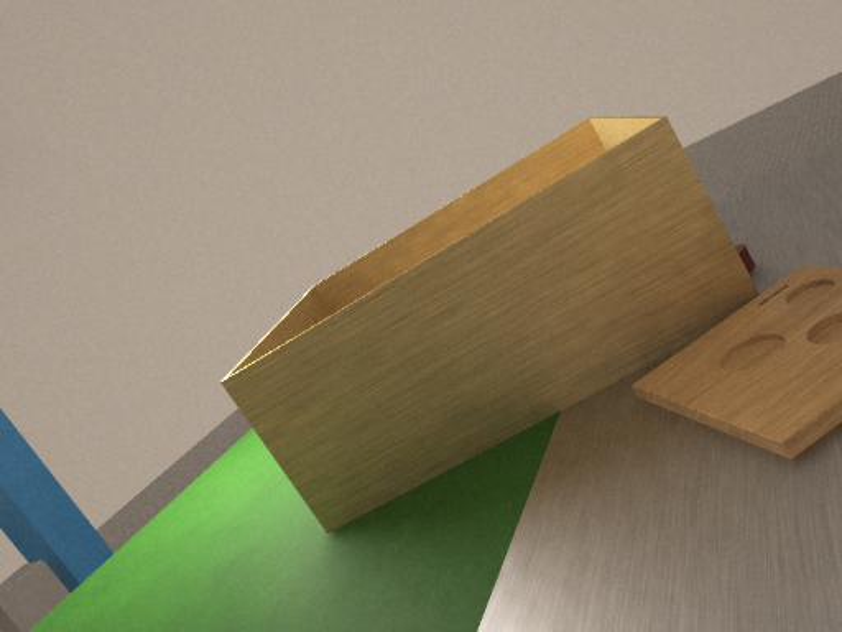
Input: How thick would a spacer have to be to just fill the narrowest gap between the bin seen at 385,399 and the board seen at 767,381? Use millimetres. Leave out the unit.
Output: 5
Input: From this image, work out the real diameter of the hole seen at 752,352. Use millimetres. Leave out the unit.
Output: 36
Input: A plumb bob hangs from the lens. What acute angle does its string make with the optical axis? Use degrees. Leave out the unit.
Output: 79
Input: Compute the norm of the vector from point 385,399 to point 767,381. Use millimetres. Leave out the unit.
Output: 247
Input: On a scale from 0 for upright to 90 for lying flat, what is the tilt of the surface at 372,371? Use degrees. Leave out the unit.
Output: 0
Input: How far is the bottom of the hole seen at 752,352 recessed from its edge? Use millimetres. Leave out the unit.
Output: 4
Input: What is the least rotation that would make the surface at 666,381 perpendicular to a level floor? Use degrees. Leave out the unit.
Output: 90
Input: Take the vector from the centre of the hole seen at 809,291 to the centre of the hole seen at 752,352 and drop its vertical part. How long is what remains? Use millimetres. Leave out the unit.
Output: 63
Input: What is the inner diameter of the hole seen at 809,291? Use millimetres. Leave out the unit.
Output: 28
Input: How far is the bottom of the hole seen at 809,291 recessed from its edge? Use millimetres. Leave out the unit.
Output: 4
